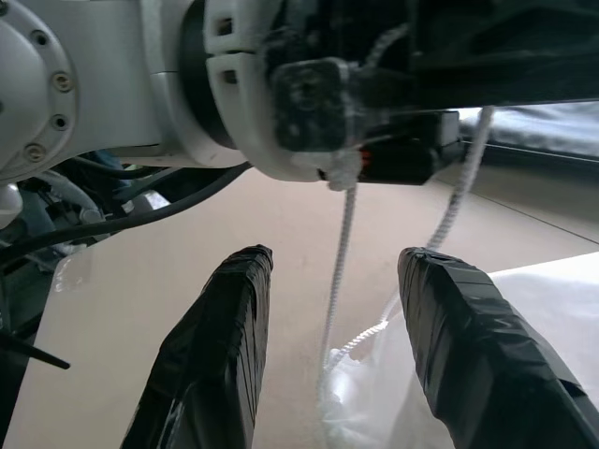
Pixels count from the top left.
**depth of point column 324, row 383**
20.7 cm

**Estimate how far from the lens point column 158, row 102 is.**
10.2 cm

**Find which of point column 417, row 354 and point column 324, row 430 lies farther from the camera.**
point column 324, row 430

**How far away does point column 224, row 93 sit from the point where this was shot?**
9.0 cm

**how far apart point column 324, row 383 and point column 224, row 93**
17.2 cm

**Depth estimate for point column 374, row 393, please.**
19.2 cm

